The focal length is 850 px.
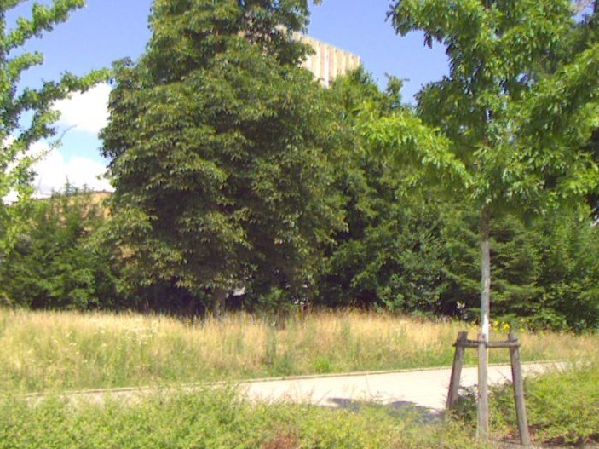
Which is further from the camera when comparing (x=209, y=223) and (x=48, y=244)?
(x=48, y=244)

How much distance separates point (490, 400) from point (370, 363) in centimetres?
820

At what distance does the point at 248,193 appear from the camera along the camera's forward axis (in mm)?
21089

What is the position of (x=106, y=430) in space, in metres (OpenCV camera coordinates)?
(-1.30, 1.32, 5.47)

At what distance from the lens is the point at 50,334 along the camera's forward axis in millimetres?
13061

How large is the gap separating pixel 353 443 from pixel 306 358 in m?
9.50

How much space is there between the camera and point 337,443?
6414 millimetres

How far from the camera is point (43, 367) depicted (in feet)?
39.9

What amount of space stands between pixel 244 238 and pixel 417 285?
1232 cm

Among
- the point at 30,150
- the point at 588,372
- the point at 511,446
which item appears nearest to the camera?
the point at 511,446

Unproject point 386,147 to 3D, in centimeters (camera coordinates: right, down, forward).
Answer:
(83, -71, 859)

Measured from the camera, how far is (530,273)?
3147 cm

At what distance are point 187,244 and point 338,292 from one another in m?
13.5

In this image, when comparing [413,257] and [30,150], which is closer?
[30,150]

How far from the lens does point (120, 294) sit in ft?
90.9

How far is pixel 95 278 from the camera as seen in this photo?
27983 millimetres

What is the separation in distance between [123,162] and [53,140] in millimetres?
5581

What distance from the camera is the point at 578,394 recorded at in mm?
10082

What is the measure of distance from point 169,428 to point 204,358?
9033 mm

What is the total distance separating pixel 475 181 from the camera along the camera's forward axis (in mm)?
9017

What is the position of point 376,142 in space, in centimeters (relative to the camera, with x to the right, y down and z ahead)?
(73, -76, 856)

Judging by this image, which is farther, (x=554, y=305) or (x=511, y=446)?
(x=554, y=305)

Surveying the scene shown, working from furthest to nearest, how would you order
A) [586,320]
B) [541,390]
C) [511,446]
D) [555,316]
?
[586,320], [555,316], [541,390], [511,446]
